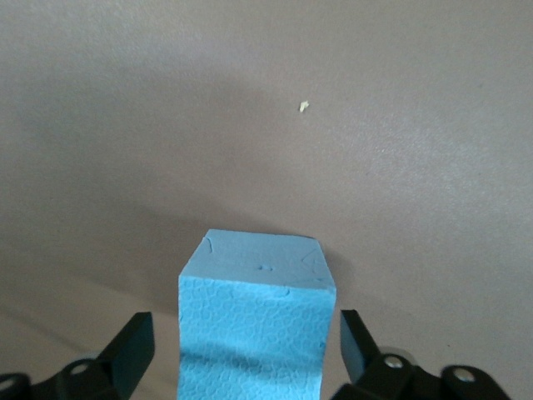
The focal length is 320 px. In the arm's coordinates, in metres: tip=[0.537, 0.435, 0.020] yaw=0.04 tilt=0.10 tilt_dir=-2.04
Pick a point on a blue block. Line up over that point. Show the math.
Blue block: pixel (254, 321)
Where the gripper would land: (247, 318)
Offset right in the image ≈ 0.007 m
Offset up in the image ≈ 0.023 m
Image right, in the arm's axes = (cos(yaw), sin(yaw)) = (cos(0.04), sin(0.04)) = (0.999, 0.040)
Image up, in the arm's axes = (-sin(yaw), cos(yaw)) = (-0.040, 0.999)
Move = offset right × image right + offset up × image up = 0.007 × (0.999, 0.040) + 0.023 × (-0.040, 0.999) = (0.006, 0.023) m
Target = tip + move = (0.537, 0.435) + (0.006, 0.023) = (0.543, 0.458) m
Length of the move = √(0.006² + 0.023²) = 0.024 m
Lined up before moving (within 0.02 m)? 0.024 ≥ 0.02, so no
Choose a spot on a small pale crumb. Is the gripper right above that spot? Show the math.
Small pale crumb: pixel (303, 105)
Where the gripper would land: (247, 318)
Offset right in the image ≈ 0.028 m
Offset up in the image ≈ 0.105 m
Image right, in the arm's axes = (cos(yaw), sin(yaw)) = (cos(0.04), sin(0.04)) = (0.999, 0.040)
Image up, in the arm's axes = (-sin(yaw), cos(yaw)) = (-0.040, 0.999)
Move = offset right × image right + offset up × image up = 0.028 × (0.999, 0.040) + 0.105 × (-0.040, 0.999) = (0.024, 0.106) m
Target = tip + move = (0.537, 0.435) + (0.024, 0.106) = (0.561, 0.541) m
Length of the move = √(0.024² + 0.106²) = 0.109 m
Lined up (within 0.02 m)? 0.109 ≥ 0.02, so no
